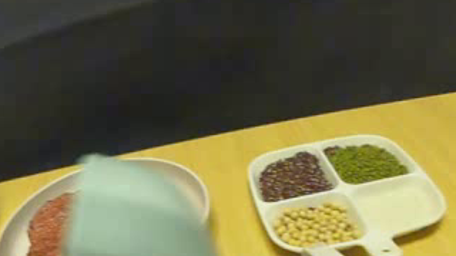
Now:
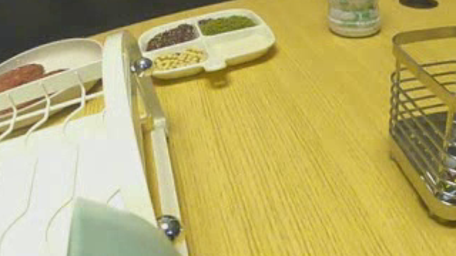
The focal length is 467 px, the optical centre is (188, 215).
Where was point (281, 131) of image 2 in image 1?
out of view
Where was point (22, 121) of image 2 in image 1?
out of view
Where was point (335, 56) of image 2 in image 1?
out of view
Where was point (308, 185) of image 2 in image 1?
out of view
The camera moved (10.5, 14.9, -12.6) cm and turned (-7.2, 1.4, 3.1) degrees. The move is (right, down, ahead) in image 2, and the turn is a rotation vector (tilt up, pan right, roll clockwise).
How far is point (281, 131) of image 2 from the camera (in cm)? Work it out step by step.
Same point in image 1: out of view, so can't triangulate
Estimated depth ≈ 37.1 cm
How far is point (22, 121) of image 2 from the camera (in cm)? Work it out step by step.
Same point in image 1: out of view, so can't triangulate
Estimated depth ≈ 45.4 cm
